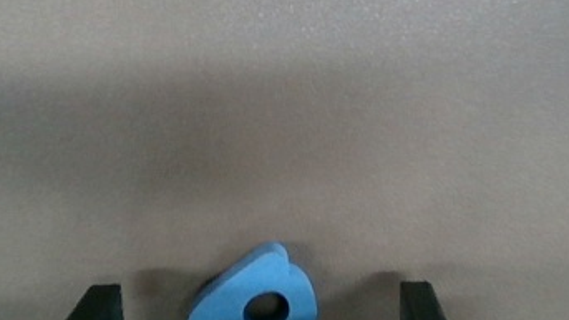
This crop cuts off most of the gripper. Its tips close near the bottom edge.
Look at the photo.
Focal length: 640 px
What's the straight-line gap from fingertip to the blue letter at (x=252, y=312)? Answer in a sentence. I estimate 0.6 cm.
